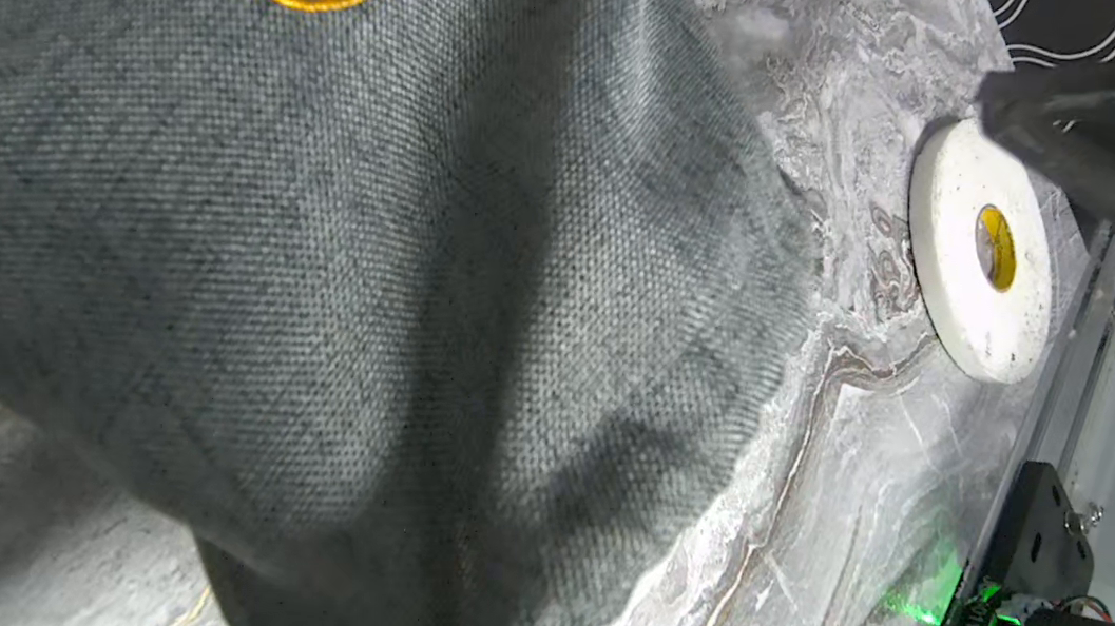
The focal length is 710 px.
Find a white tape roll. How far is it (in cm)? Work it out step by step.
Location: (975, 215)
Edges: (960, 121), (1001, 381)
Size in the image = √((1001 - 960)² + (381 - 121)²) = 263 px
Actual size ≈ 12.1 cm
Distance from the camera = focal length · actual size / size in the image = 710 · 12.1 / 263 = 32.7 cm
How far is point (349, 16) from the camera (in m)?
0.13
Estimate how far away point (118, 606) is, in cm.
14.3
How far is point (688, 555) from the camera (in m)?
0.23
